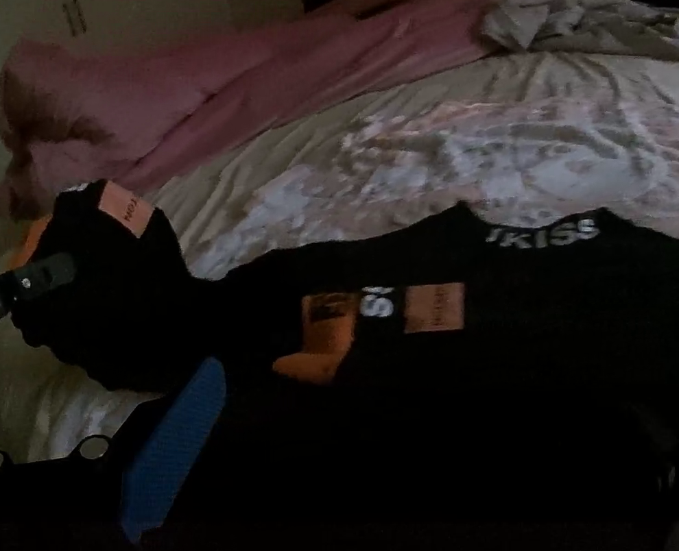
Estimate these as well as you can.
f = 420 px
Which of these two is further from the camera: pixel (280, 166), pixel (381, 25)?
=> It's pixel (381, 25).
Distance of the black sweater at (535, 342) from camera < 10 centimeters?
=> No.
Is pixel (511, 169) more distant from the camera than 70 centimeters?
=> No.
